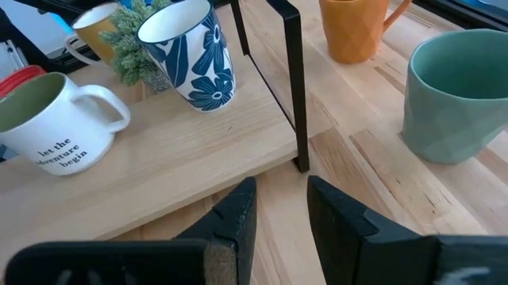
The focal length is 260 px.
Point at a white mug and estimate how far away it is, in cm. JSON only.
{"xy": [57, 129], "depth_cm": 26.9}
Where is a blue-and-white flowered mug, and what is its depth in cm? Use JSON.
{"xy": [180, 36], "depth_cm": 23.6}
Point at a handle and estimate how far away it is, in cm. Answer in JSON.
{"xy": [96, 91], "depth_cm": 28.0}
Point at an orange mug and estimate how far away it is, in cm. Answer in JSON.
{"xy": [355, 24], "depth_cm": 32.4}
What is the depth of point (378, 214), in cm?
7.1
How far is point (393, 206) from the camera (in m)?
0.24
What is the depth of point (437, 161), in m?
0.26
